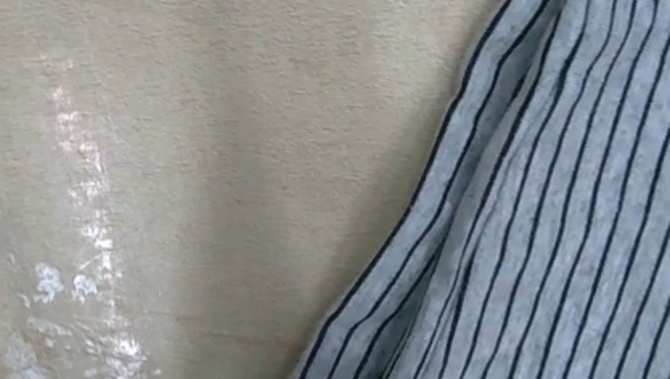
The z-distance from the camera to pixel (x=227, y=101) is 146 millimetres.
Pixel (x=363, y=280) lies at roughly 152 millimetres from the camera.
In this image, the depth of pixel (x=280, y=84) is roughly 146 millimetres.
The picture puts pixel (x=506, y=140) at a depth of 143 millimetres.
